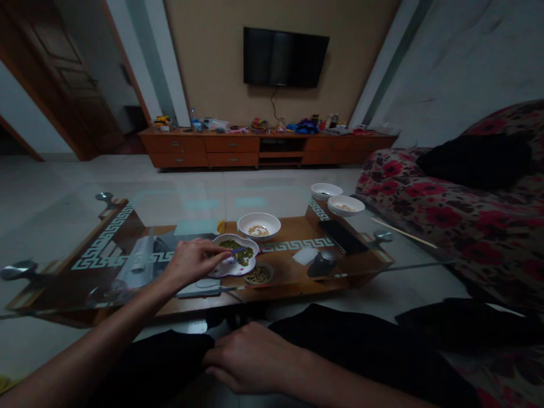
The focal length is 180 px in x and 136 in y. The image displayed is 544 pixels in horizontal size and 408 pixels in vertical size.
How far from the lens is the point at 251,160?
6.292 ft

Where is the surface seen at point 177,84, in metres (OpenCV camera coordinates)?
(-0.846, -1.421, 1.540)

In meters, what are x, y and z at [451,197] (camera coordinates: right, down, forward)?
(0.866, -0.041, 0.912)

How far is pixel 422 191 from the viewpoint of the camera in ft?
3.181

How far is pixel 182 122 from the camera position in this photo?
175.7cm

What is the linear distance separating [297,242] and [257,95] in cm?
209.9

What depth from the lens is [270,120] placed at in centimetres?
189.9

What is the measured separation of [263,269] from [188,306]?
316mm

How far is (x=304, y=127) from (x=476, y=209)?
156.4 cm

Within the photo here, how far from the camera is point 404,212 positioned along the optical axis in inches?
42.80

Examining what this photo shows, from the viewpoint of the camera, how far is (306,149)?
2001 millimetres

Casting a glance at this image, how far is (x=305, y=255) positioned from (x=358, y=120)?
7.825 feet

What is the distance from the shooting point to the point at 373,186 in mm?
1322

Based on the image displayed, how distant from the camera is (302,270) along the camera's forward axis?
74.5cm

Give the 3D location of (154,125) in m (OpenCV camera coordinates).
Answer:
(-1.083, -0.961, 1.566)

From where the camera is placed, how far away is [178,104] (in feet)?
5.365

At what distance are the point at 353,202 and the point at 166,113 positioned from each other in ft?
6.557
